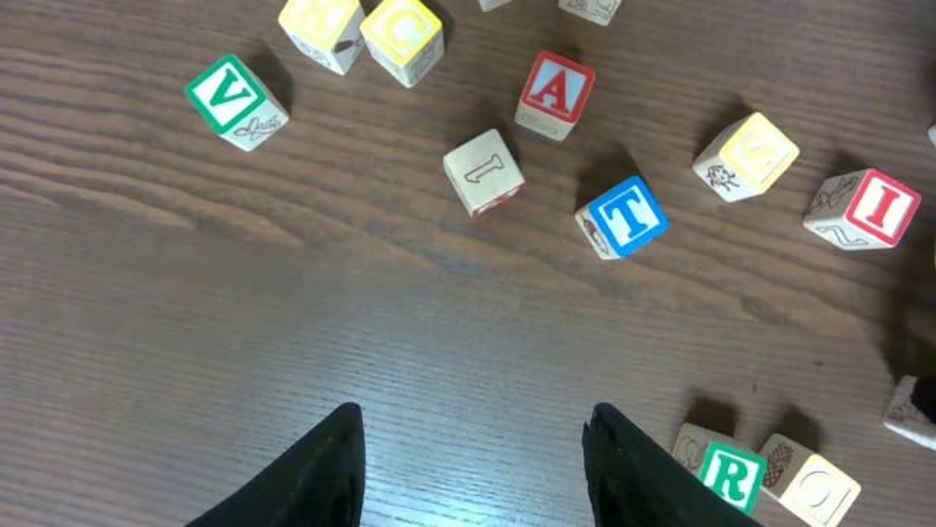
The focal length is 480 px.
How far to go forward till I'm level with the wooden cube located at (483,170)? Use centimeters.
15.2 cm

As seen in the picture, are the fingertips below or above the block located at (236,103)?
below

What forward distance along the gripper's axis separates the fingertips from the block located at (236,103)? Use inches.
6.5 in

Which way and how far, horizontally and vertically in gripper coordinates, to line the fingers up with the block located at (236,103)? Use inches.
4.4 in left and 1.6 in up

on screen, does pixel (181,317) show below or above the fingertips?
above

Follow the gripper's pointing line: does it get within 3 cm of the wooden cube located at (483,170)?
yes

